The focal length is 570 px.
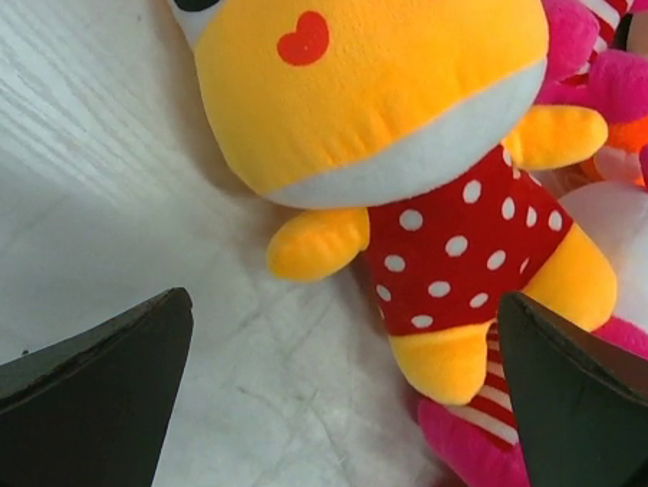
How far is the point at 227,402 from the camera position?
0.236 meters

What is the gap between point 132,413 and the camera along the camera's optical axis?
116 mm

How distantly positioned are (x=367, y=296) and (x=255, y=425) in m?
0.077

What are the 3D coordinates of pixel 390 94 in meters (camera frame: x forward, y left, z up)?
(0.160, -0.019, 0.043)

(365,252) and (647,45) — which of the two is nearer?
(365,252)

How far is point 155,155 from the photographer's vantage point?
0.666 ft

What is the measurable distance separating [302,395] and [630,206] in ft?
0.572

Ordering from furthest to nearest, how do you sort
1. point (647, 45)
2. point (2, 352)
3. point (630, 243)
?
point (647, 45)
point (630, 243)
point (2, 352)

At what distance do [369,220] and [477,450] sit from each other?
107 millimetres

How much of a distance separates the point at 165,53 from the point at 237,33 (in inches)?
1.72

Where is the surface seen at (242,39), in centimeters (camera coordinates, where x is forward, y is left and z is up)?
(16.6, 2.4, 6.0)

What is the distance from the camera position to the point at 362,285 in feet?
0.873

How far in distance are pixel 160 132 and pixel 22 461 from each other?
141mm

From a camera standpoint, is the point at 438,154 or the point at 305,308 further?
the point at 305,308

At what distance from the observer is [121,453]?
0.364 feet

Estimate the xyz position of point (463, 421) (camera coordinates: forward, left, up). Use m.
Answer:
(0.237, -0.059, -0.076)

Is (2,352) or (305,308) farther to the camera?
(305,308)

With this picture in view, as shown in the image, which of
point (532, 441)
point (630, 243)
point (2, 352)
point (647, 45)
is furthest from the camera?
point (647, 45)

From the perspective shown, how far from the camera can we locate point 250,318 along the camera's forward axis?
0.235 m

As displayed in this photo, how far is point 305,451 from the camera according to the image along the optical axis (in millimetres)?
264

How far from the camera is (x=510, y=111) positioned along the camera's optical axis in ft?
0.584

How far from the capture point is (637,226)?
24.2 cm

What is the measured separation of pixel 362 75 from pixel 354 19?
15 millimetres
